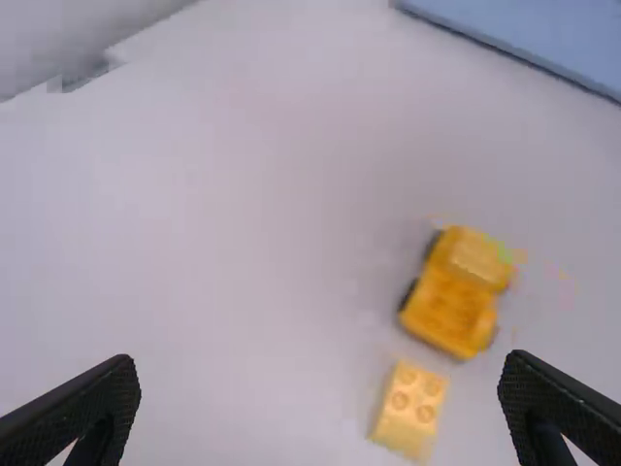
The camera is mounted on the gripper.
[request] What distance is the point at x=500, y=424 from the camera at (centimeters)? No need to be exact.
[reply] It's roughly 24 cm from the lens.
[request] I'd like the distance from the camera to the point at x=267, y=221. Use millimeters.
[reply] It's about 304 mm away.
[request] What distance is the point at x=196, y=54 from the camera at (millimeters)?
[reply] Estimated at 408 mm.
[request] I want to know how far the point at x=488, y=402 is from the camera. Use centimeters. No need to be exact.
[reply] It's about 25 cm away.
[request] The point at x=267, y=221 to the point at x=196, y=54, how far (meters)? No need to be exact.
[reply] The distance is about 0.23 m.
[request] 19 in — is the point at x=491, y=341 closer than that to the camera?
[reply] Yes
